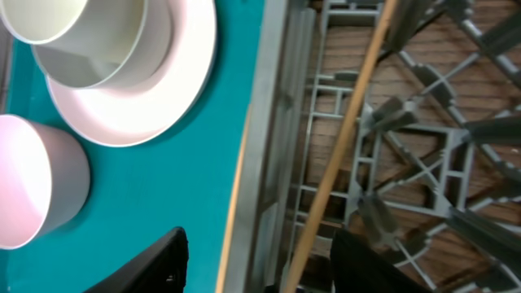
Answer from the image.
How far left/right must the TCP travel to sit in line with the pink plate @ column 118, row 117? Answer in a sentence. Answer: The off-center distance of the pink plate @ column 118, row 117 from the gripper centerline is 13.3 centimeters left.
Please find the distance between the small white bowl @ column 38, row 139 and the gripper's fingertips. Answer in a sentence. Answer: The separation between the fingertips and the small white bowl @ column 38, row 139 measures 22.8 centimeters.
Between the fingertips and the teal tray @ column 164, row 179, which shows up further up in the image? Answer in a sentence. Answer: The teal tray @ column 164, row 179 is further up in the image.
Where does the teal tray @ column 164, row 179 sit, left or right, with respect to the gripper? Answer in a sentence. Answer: The lateral correction needed for the teal tray @ column 164, row 179 is to the left.
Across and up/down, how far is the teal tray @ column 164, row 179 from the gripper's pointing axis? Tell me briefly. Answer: It's 8.7 centimeters left and 5.7 centimeters down.
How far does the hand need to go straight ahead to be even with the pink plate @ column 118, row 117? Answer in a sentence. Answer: Along the tool axis, the pink plate @ column 118, row 117 sits beyond the tool tip by 16.4 centimeters.
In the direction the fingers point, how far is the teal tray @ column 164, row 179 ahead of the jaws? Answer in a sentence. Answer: The fingertips would draw even with the teal tray @ column 164, row 179 after a forward move of 13.4 centimeters.
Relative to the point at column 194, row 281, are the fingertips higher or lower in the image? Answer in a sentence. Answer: The fingertips are higher in the image.
